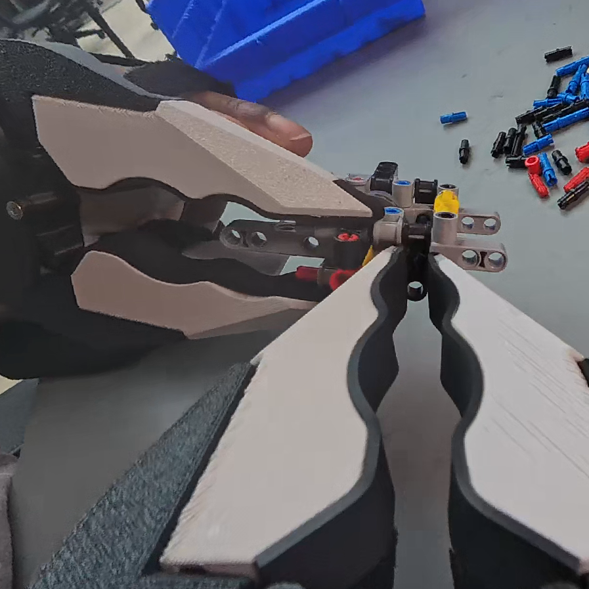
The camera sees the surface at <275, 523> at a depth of 0.070m.
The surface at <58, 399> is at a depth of 0.362m.
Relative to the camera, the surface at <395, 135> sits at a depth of 0.343m.
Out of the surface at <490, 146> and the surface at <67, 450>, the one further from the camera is the surface at <67, 450>.
